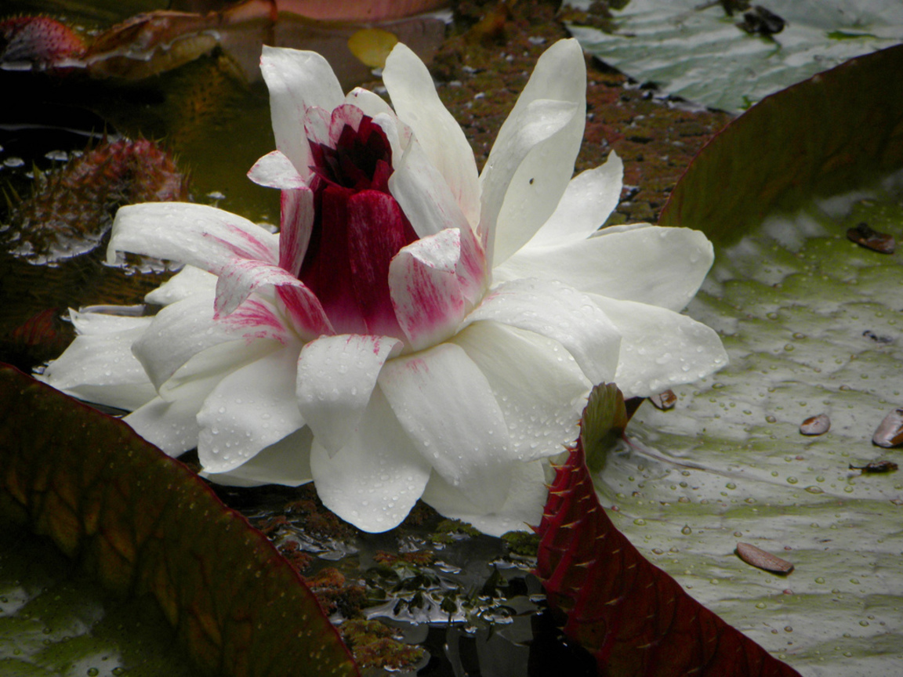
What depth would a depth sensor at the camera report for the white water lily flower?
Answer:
About 37.6cm
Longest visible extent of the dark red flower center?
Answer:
About 8.1cm
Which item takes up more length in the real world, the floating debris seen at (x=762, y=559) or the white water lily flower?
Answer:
The white water lily flower
